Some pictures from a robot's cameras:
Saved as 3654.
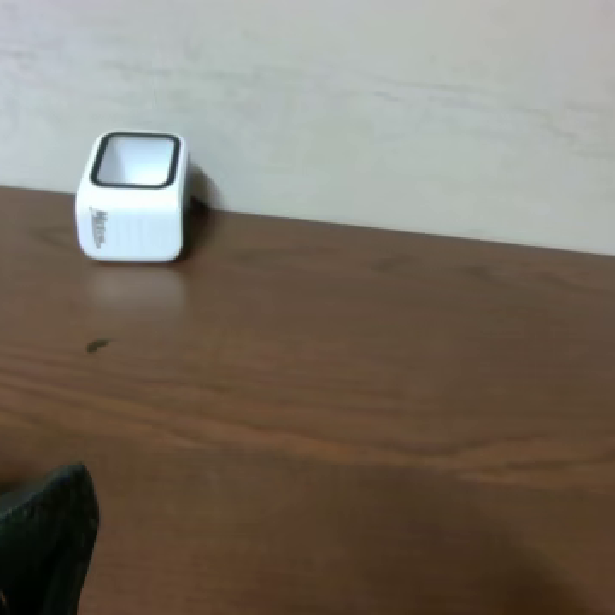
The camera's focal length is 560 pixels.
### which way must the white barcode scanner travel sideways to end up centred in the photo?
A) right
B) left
A

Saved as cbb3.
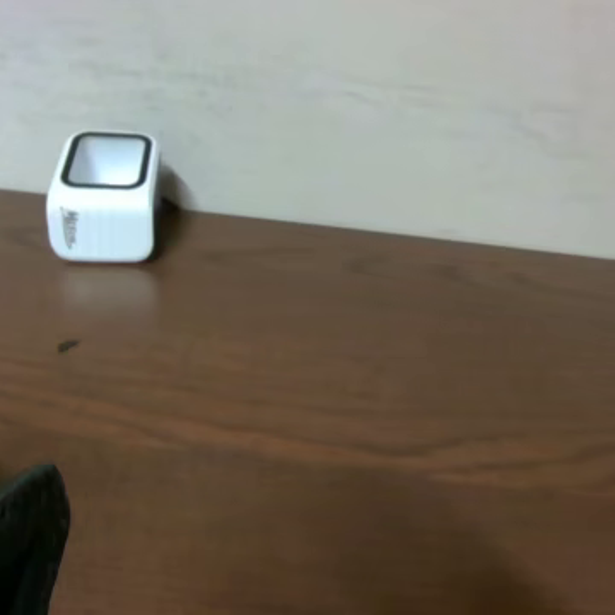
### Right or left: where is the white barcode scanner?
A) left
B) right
A

